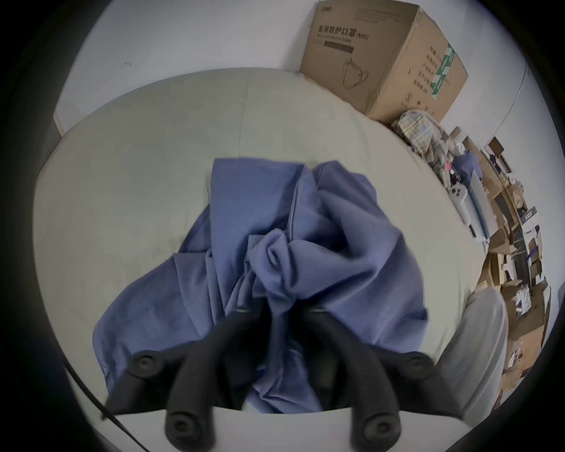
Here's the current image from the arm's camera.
### Along the optical axis, what's the offset from pixel [223, 199] to pixel [230, 94] (meters)?
0.187

### what depth is pixel [158, 281] at
Report lengths in meters.
0.125

### Depth estimate for pixel [349, 119], please. Report lengths in meters.
0.372

### Which is farther away in this picture, pixel [286, 99] or pixel [215, 109]?
pixel [286, 99]

